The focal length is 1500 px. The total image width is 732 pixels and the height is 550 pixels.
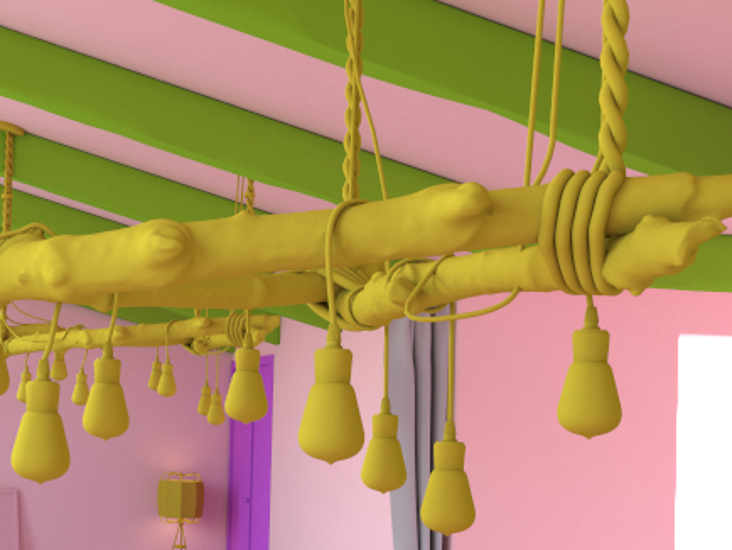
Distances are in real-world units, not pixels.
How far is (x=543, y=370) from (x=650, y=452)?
84 centimetres

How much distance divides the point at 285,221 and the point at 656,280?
211 inches

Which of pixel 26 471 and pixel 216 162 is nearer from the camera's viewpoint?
pixel 26 471

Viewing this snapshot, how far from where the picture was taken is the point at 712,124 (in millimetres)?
5310

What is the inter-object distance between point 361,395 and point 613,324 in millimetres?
2110

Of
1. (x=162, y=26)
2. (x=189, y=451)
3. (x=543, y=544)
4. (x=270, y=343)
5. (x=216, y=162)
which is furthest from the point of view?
(x=189, y=451)

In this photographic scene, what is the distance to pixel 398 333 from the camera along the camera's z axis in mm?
8952

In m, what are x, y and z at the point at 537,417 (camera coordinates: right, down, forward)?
(1.01, 0.85, 9.05)

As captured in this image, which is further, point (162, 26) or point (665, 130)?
point (162, 26)

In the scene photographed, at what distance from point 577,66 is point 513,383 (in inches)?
161

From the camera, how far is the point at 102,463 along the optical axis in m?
14.2

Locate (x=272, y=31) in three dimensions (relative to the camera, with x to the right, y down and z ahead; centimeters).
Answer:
(-31, -78, 491)

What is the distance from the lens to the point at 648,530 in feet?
30.2

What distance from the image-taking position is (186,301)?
10.9ft

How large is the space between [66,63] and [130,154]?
1.79 metres

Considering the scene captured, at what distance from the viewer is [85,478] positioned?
1411 cm

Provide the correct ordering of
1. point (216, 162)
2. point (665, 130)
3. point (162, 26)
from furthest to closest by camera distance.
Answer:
point (216, 162) → point (162, 26) → point (665, 130)

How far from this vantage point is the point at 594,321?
2.48 m

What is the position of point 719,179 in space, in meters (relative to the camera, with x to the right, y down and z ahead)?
(0.51, -0.13, 2.28)

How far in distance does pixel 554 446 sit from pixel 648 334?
905 millimetres

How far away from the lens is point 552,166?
258 inches

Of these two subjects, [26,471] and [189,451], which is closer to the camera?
[26,471]

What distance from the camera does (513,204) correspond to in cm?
229
